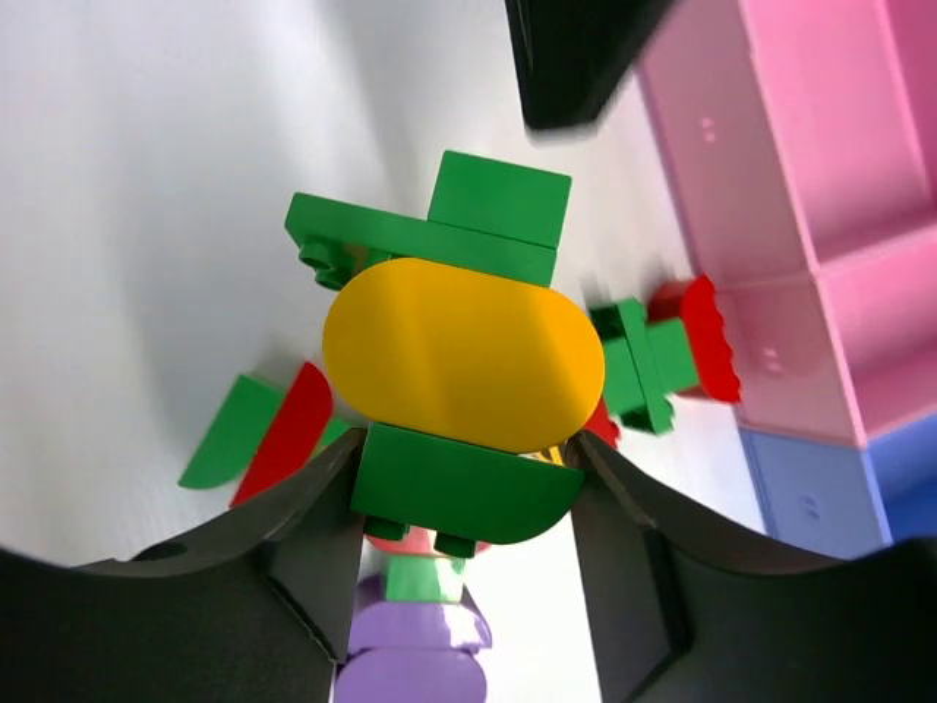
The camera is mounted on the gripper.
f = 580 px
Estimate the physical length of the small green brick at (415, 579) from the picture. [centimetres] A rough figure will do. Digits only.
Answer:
3
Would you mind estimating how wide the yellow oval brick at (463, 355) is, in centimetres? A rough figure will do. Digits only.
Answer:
4
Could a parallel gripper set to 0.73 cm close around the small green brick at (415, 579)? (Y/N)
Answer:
N.
